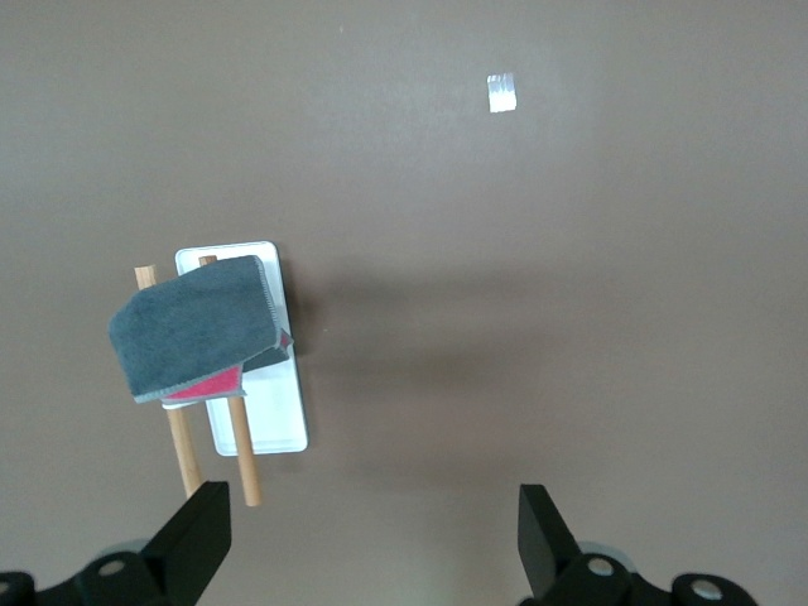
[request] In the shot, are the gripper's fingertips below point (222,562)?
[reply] No.
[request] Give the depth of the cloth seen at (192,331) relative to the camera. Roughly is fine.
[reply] Roughly 39 cm.
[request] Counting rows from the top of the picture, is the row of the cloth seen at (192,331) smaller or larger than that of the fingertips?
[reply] The row number is smaller for the cloth seen at (192,331).
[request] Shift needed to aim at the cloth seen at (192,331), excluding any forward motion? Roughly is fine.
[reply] Move 16 cm to the left and 2 cm up.
